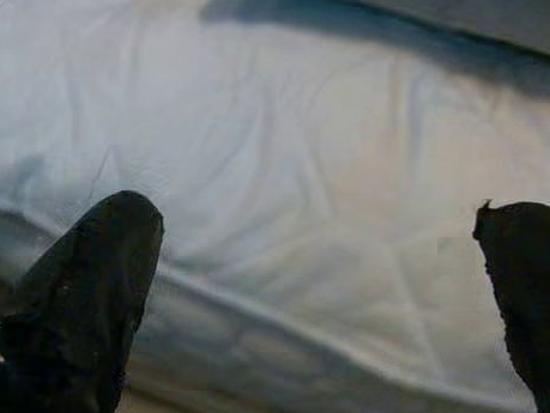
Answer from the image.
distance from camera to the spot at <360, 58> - 310 millimetres
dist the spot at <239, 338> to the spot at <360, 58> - 204 millimetres
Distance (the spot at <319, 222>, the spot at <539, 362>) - 200 millimetres
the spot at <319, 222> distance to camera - 279 millimetres
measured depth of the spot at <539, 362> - 80 millimetres
